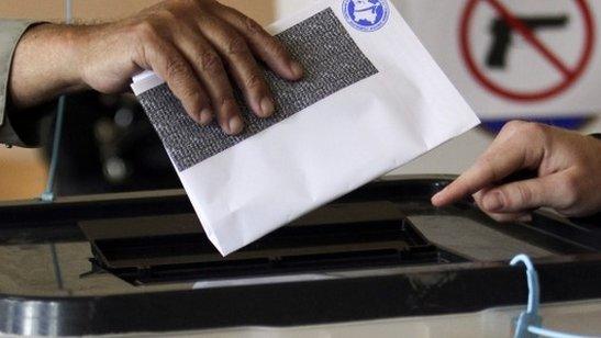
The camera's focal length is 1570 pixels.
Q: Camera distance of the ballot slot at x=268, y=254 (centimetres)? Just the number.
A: 101.3
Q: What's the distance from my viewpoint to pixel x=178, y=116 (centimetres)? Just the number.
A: 96.9
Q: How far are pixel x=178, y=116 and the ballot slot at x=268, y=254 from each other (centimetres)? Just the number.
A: 11.2
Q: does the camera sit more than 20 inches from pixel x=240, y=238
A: Yes.
